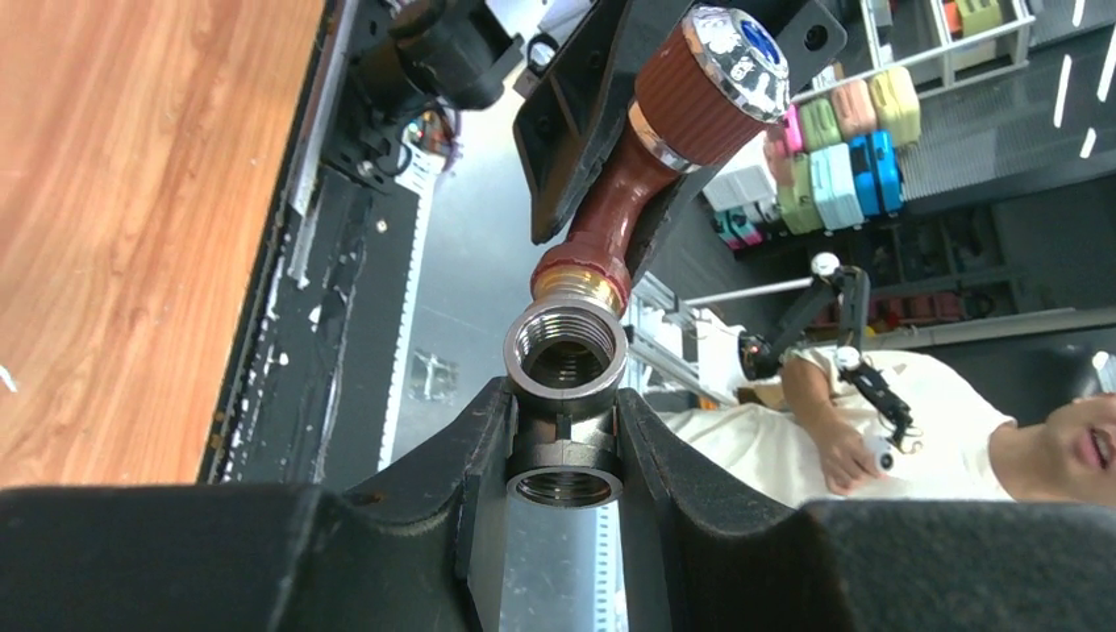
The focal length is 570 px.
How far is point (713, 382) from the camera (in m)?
1.02
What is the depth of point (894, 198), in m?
3.68
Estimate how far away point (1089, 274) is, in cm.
345.7
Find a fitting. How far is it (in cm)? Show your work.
Pixel: (563, 342)
Edge pixels: (564, 295), (564, 507)
Size in pixels = 507 - 295 = 212 px
Real size ~ 4.8 cm
Distance = focal length * real size / size in pixels = 570 * 4.8 / 212 = 12.9 cm
